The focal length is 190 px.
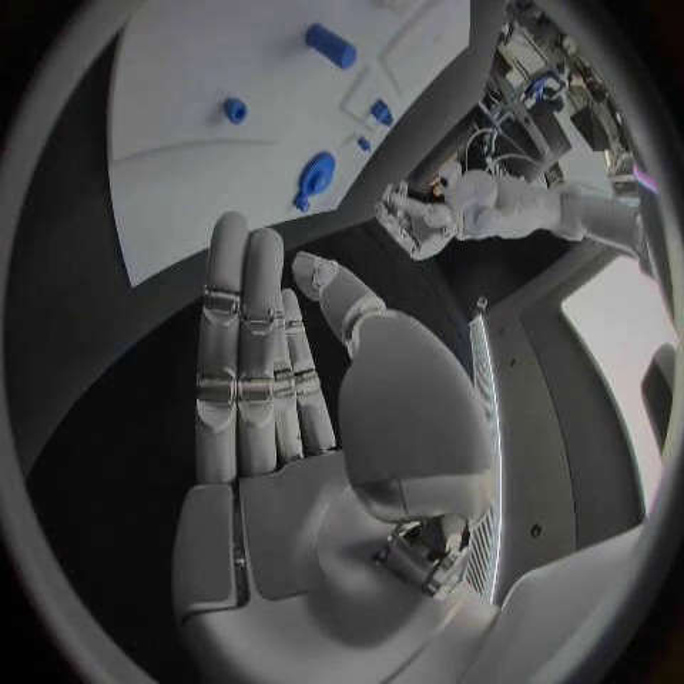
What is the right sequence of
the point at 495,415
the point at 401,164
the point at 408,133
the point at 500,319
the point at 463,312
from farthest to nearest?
the point at 463,312 > the point at 500,319 > the point at 495,415 > the point at 401,164 > the point at 408,133

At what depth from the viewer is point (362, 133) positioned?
0.223 metres

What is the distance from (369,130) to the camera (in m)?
0.225

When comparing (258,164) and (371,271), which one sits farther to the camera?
(371,271)

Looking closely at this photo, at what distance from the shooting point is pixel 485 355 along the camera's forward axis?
6.866ft

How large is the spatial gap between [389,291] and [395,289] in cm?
9.2

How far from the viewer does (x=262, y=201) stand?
201mm

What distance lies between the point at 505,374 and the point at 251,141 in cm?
255.7

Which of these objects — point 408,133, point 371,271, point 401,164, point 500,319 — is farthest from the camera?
point 500,319

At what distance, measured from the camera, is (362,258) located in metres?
1.178

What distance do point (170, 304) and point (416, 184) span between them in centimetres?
166.8

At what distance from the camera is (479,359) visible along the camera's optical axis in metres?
2.162

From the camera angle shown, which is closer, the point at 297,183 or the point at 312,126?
the point at 312,126

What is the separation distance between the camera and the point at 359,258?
1.156 metres

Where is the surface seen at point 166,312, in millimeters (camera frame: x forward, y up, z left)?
(194, 30, 228)

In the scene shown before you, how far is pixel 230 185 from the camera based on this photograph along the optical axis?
0.477 ft

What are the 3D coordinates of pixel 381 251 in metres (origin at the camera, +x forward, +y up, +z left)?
(1.377, 0.543, -0.341)

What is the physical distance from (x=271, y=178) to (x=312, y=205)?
13.1 centimetres

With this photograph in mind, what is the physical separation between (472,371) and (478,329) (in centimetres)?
73.5

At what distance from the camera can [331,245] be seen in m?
1.001

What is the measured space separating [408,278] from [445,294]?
1.027 meters

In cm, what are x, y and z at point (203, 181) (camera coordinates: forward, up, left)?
(11.7, 10.8, 11.3)

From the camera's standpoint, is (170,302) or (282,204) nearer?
(170,302)
